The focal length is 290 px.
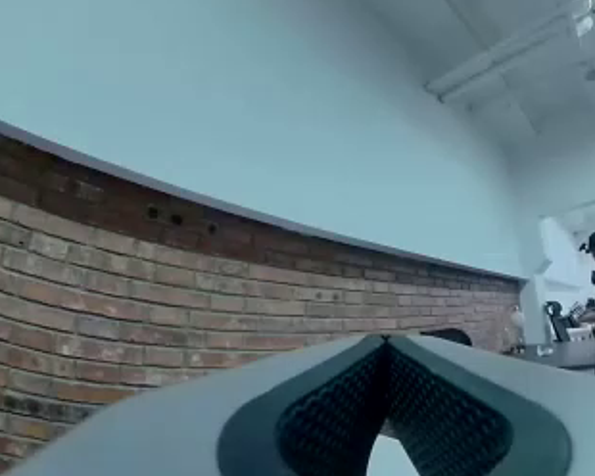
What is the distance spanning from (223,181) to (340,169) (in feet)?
1.763

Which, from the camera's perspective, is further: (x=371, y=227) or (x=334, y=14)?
(x=334, y=14)

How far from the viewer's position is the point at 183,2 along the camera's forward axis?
3.099 feet

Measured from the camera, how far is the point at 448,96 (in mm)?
2034

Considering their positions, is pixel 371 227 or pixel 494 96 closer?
pixel 371 227

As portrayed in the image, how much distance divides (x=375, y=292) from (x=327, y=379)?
140.5 cm

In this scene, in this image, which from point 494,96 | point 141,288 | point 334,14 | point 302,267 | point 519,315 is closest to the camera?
point 141,288

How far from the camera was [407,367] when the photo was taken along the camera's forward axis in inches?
3.65

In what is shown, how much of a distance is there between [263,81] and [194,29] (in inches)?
13.17

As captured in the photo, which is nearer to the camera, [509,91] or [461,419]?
[461,419]

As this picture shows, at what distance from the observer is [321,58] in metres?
1.330

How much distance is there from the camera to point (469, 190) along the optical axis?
2.041m

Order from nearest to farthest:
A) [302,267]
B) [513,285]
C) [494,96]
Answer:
1. [302,267]
2. [494,96]
3. [513,285]

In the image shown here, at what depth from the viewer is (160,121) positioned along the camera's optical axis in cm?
87.2

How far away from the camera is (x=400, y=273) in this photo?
5.124ft

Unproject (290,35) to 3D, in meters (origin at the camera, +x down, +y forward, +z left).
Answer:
(-0.964, 1.237, 0.089)

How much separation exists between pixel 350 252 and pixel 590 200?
9.879ft

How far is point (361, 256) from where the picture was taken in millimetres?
1421

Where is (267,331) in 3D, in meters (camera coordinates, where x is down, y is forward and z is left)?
(0.336, 1.090, 0.115)

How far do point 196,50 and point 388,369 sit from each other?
47.02 inches

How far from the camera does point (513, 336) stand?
2.313 m

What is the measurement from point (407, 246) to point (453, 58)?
1942mm

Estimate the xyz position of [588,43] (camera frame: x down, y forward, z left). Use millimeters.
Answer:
(-1724, 1334, -2459)
